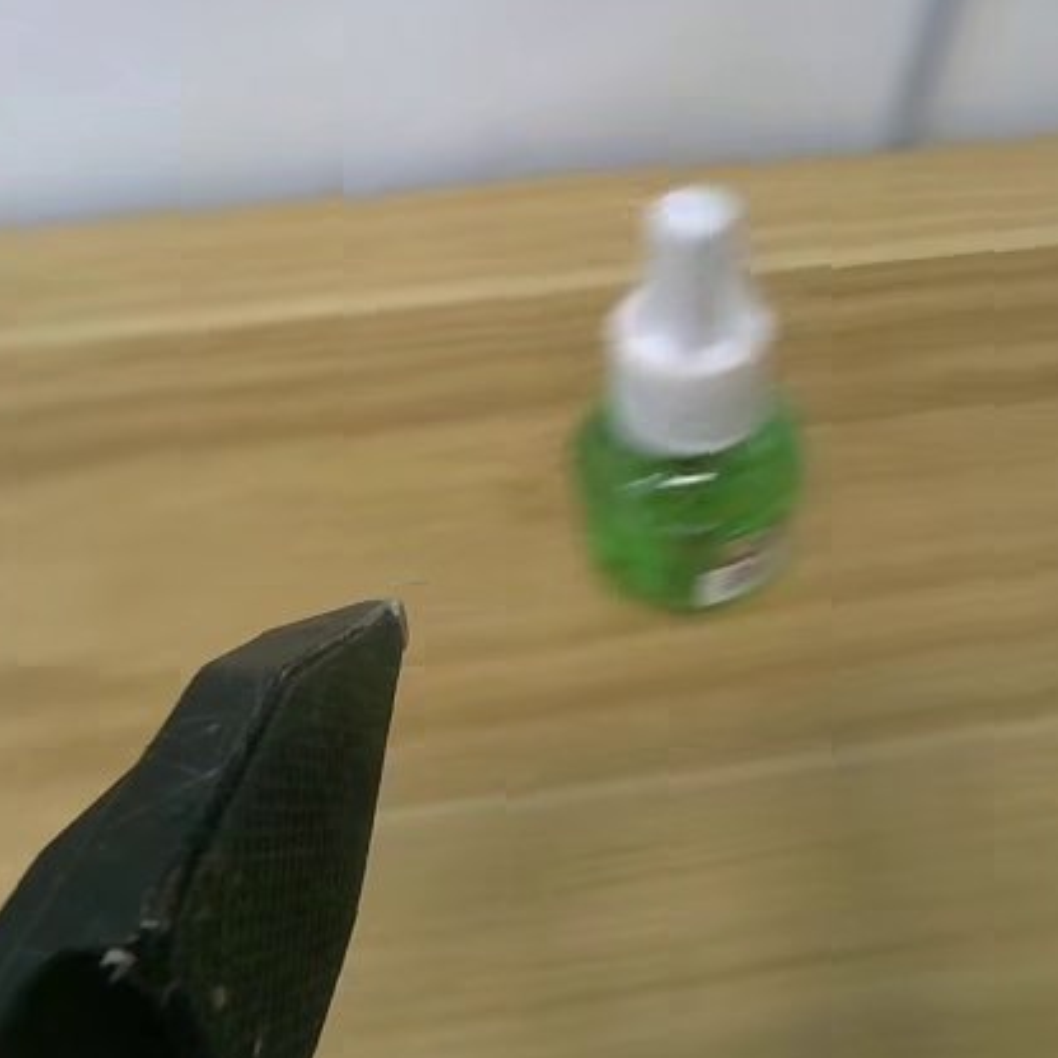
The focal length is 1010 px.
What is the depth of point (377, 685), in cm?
9.0
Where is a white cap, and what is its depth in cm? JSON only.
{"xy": [687, 339], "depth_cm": 15.9}
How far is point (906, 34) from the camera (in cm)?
28.8
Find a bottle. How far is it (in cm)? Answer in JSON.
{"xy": [687, 443], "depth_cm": 16.5}
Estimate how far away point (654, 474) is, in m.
0.170
